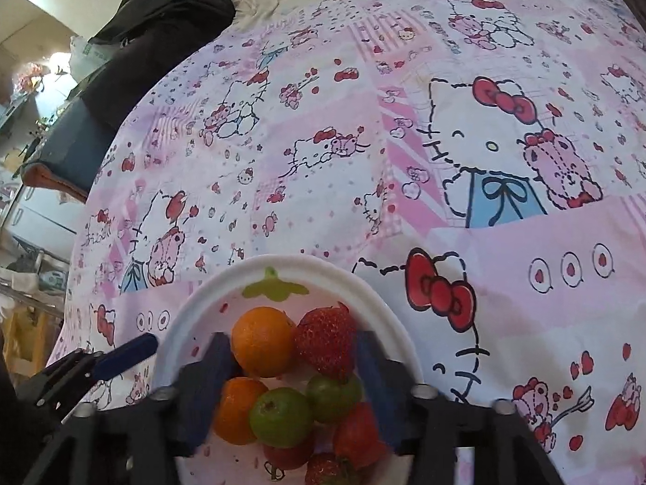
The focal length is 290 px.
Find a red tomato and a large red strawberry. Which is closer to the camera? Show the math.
Red tomato: at (357, 441), depth ≈ 11.0 cm
Large red strawberry: at (326, 330), depth ≈ 14.2 cm
Compare the depths: 11.0 < 14.2
Answer: red tomato
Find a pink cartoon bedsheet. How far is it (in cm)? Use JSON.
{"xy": [465, 138], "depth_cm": 14.9}
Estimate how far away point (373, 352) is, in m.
0.094
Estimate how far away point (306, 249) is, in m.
0.186
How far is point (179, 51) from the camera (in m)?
0.654
